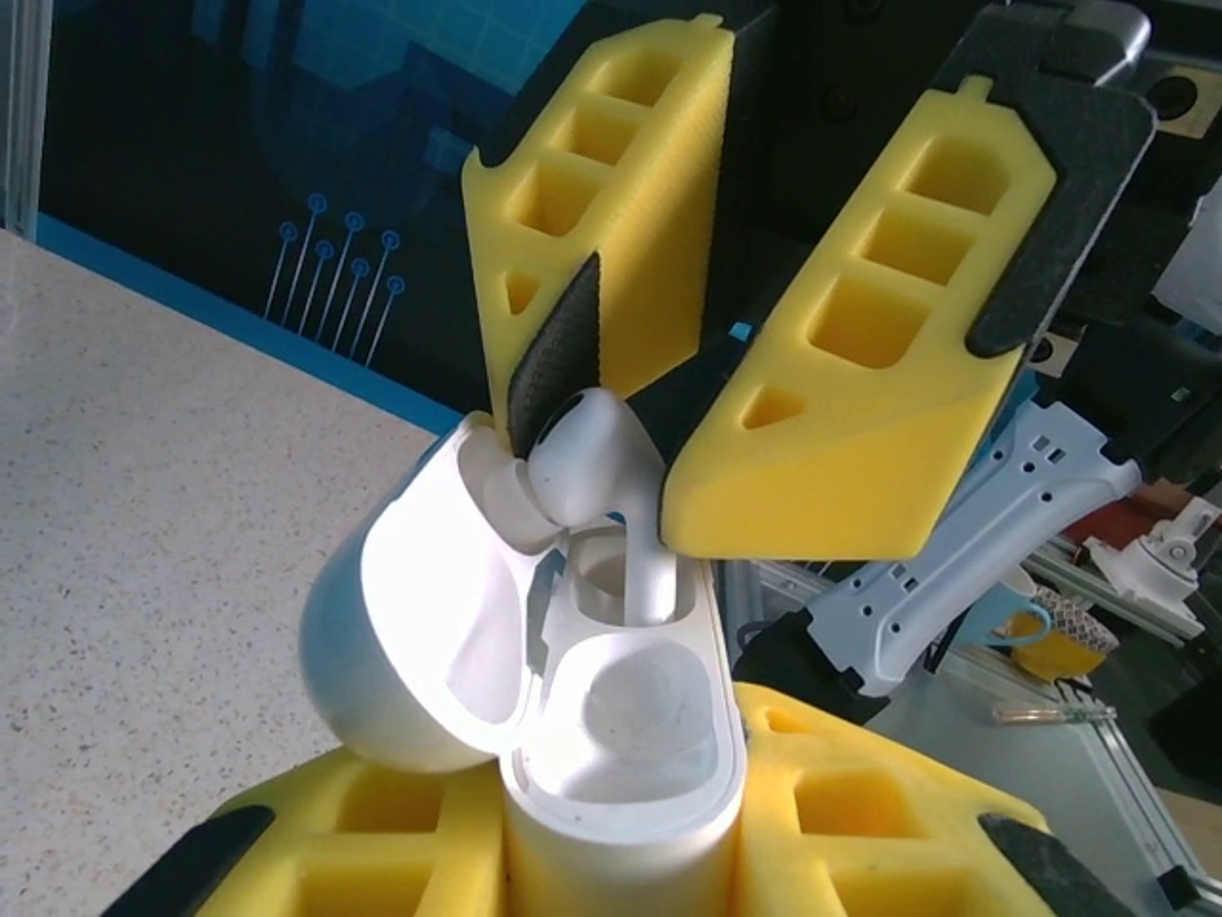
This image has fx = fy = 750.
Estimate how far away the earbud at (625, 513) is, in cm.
8.9
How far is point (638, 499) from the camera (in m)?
0.09
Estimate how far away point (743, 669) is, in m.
0.47
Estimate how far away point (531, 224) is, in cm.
10.1
